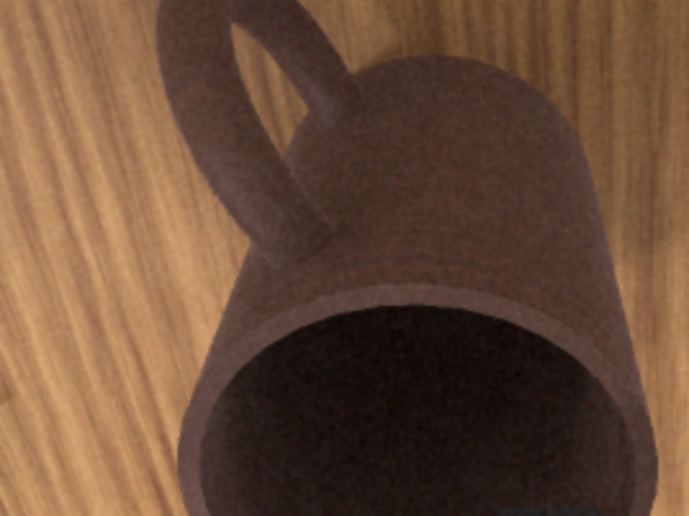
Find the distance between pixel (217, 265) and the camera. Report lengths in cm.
about 22.4 cm
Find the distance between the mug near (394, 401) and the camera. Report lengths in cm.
about 20.1 cm
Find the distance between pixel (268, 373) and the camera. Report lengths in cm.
about 18.0 cm
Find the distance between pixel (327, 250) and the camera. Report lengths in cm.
about 13.4 cm
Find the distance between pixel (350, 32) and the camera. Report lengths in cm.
about 19.4 cm
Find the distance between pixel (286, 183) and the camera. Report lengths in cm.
about 13.0 cm
